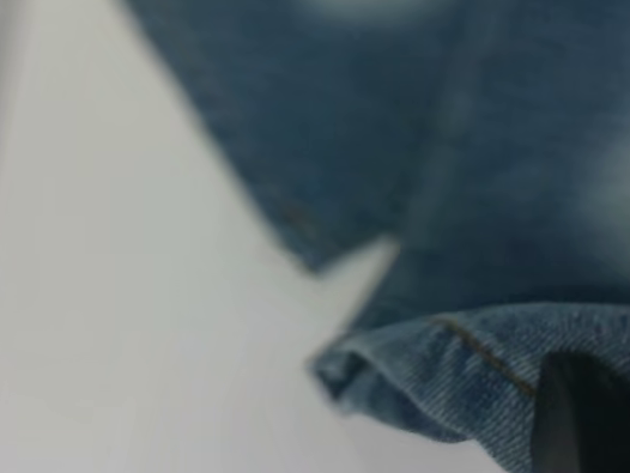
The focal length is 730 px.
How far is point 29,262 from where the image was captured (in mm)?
415

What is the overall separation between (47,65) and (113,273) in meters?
0.12

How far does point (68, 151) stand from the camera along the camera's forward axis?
39.5 cm

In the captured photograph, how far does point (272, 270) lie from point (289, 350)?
0.04 meters

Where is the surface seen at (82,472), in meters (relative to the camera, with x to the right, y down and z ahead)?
(-0.128, 0.130, 0.408)

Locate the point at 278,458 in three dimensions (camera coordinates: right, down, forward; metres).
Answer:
(-0.017, 0.105, 0.349)

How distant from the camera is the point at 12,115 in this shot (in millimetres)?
411

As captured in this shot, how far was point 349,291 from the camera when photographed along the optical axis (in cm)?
32.3

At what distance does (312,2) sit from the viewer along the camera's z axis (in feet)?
1.04

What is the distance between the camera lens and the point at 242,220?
34.8 cm

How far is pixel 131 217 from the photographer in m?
0.38

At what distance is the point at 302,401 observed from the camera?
340 mm

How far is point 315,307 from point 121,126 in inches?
5.48

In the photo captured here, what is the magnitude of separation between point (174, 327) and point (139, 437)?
65 mm

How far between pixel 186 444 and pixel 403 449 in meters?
0.12

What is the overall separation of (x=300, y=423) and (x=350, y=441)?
2.6cm

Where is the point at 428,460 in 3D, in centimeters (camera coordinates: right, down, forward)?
(4.9, 9.6, 31.5)

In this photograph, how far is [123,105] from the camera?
37.5 centimetres
